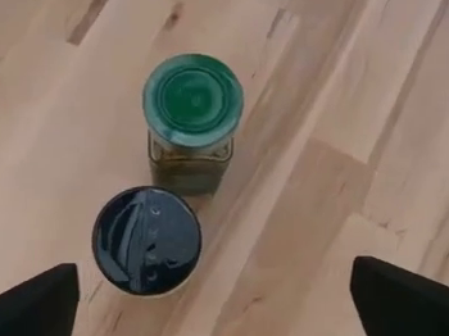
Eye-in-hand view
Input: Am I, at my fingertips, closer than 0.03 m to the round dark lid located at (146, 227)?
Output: No
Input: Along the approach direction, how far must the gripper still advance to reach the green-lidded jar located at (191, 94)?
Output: 9.2 cm
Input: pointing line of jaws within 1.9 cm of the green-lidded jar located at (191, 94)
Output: No
